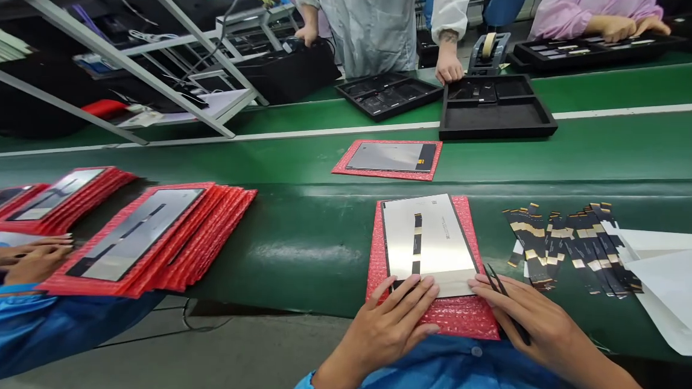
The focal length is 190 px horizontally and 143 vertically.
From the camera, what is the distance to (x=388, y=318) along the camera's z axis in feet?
0.83

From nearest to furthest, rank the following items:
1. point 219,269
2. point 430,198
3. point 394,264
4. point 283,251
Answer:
point 394,264 < point 430,198 < point 283,251 < point 219,269

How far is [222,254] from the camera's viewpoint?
52.1 centimetres

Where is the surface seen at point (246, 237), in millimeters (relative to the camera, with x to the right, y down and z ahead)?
(-218, 134, 524)

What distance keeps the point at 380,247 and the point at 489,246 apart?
19.8 centimetres

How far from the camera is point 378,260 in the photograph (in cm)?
33.6

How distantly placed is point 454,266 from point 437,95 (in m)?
0.75

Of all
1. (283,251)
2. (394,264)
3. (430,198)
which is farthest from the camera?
(283,251)

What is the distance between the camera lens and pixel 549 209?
0.26 meters

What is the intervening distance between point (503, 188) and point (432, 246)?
0.22 m

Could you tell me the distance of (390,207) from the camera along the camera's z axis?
386 millimetres

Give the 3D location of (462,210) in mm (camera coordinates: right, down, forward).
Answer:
(223, 41, 321)

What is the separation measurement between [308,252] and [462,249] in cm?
30.4

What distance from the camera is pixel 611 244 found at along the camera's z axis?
195 millimetres

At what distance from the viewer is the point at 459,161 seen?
1.376 feet

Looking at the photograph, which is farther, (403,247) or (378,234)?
(378,234)

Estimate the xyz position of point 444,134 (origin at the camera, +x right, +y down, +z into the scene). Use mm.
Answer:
(281, -235, 494)

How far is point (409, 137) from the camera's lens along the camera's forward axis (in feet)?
1.79

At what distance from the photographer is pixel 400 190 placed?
1.373 ft

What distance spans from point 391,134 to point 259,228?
0.49 m

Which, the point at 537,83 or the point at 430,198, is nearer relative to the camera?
the point at 430,198

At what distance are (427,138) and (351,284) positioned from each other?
1.695ft
